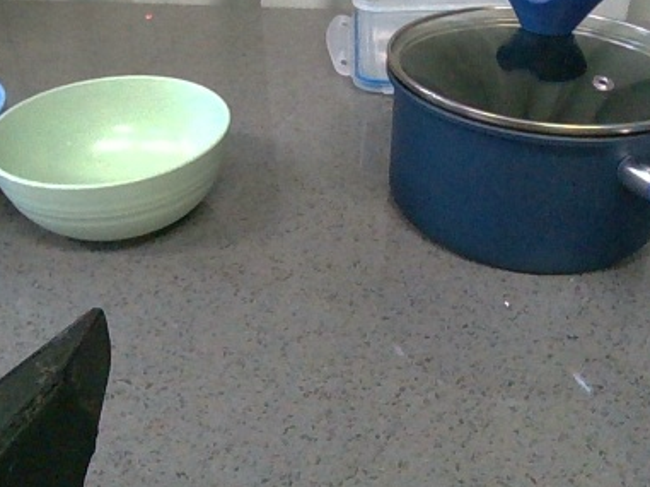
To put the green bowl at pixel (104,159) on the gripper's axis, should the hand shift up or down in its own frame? Down
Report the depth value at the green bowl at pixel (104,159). 42.9cm
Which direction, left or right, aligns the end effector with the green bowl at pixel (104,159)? Left
